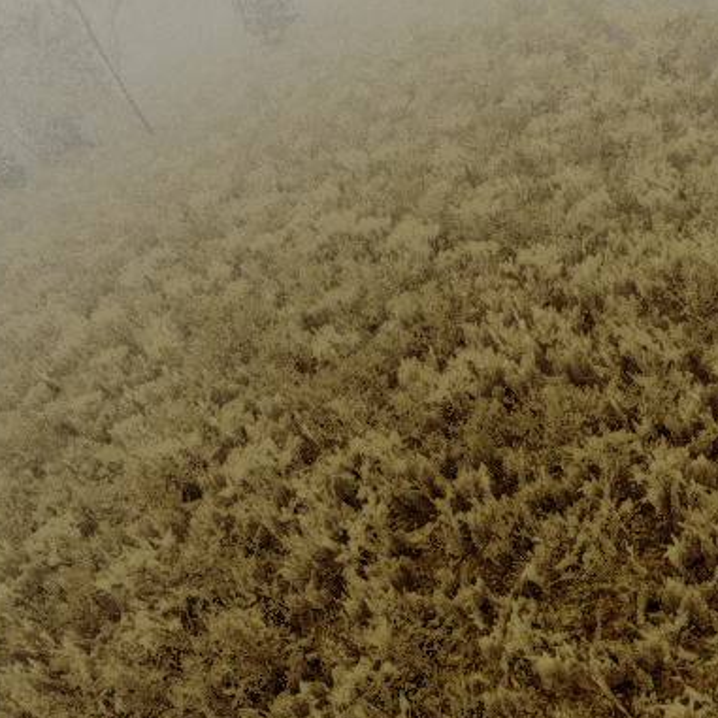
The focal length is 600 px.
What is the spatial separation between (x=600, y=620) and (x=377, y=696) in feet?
4.67

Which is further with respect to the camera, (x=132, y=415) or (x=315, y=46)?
(x=315, y=46)

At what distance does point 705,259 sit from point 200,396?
4.93 metres

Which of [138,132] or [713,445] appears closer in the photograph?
[713,445]

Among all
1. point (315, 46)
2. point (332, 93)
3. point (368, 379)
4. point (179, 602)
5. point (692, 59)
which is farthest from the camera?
point (315, 46)

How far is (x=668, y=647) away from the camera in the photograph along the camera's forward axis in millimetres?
2945

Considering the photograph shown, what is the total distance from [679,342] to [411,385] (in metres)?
2.24

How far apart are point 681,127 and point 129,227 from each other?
36.1ft

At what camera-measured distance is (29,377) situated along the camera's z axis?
29.8ft

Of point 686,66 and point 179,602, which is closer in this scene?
point 179,602

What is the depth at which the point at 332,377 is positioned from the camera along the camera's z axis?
5.94 m

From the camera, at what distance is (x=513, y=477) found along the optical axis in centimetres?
460

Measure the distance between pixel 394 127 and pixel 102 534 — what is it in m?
8.92

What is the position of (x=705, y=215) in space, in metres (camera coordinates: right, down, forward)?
(3.37, -1.39, 5.48)

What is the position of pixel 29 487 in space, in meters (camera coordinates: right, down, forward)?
(-3.59, 1.41, 7.15)

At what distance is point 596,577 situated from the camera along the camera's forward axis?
12.1 ft

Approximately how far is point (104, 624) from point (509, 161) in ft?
22.0

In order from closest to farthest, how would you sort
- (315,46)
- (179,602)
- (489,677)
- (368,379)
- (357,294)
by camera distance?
(489,677) → (179,602) → (368,379) → (357,294) → (315,46)

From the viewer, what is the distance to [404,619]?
392cm

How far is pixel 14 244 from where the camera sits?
15.7 m

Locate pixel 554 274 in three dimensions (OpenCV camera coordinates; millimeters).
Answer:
(1976, -850, 5834)

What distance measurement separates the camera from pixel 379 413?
5249mm

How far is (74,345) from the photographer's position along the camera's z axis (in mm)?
9261
